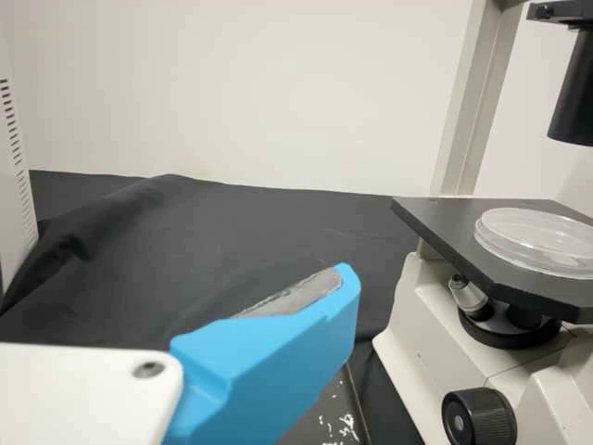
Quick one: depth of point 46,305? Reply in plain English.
0.477m, roughly.
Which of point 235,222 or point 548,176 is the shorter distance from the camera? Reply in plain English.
Point 235,222 is nearer.
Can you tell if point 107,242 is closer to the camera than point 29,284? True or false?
false
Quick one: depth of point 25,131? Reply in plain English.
Roughly 0.954m.
